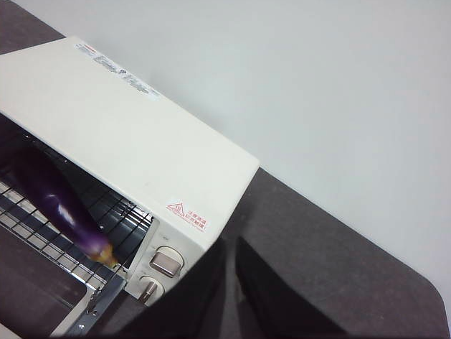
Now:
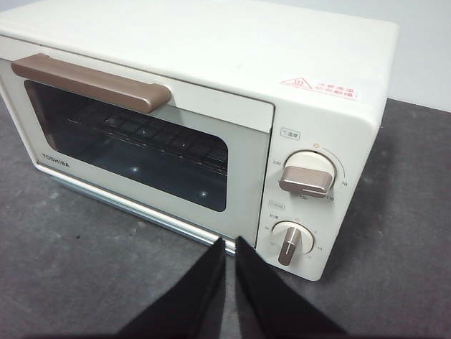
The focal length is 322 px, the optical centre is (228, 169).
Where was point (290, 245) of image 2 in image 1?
[147, 294]
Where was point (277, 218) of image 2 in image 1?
[145, 274]
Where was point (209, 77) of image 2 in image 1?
[124, 190]
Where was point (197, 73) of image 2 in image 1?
[117, 185]
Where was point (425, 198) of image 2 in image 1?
hidden
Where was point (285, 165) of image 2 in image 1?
[157, 250]
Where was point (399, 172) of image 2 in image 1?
[246, 234]
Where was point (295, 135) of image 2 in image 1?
[166, 239]
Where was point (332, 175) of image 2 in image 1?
[181, 264]
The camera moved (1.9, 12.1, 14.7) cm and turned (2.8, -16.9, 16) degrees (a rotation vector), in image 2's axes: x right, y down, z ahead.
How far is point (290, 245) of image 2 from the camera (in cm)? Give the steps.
In image 1: (147, 294)
Lens distortion: small
With the camera's turn undone = (147, 294) rotated by (-2.8, 16.9, -16) degrees = (282, 315)
Disparity in y = 315 - 245 = 70 px
Pixels from centre = 315 - 169 = 146 px
Depth = (focal length * move down - pixels from centre * move ahead) / disparity = (322 * 12.1 - 146 * 14.7) / 70 = (3896.2 - 2146.2) / 70 = 1750 / 70 = 25.0 cm
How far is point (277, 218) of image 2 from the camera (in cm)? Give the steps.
In image 1: (145, 274)
Lens distortion: small
With the camera's turn undone = (145, 274) rotated by (-2.8, 16.9, -16) degrees = (274, 295)
Disparity in y = 295 - 218 = 77 px
Pixels from centre = 295 - 169 = 126 px
Depth = (focal length * move down - pixels from centre * move ahead) / disparity = (322 * 12.1 - 126 * 14.7) / 77 = (3896.2 - 1852.2) / 77 = 2044 / 77 = 26.5 cm
